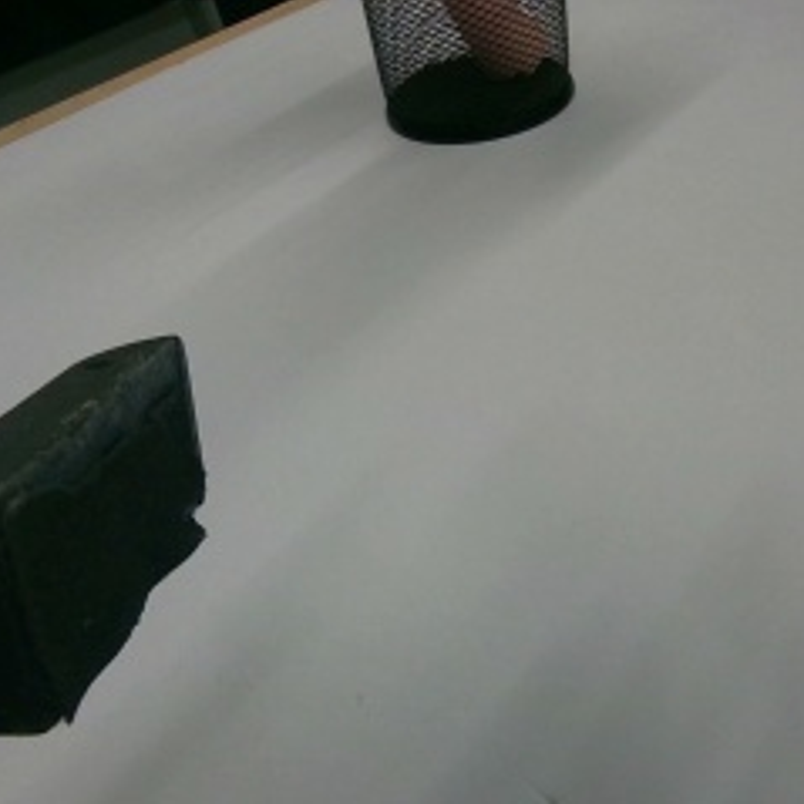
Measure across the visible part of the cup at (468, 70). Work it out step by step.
True size ≈ 7.9 cm
Edge pixels: (378, 70), (570, 70)
Size in the image = 570 − 378 = 192 px
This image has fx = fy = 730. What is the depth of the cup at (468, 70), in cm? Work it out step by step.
Distance = focal length × true size / size in the image = 730 × 7.9 / 192 = 30.0 cm
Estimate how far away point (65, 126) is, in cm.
38.9
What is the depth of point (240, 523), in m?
0.171
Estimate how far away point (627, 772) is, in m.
0.120
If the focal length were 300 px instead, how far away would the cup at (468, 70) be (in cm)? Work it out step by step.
Distance = focal length × true size / size in the image = 300 × 7.9 / 192 = 12.3 cm
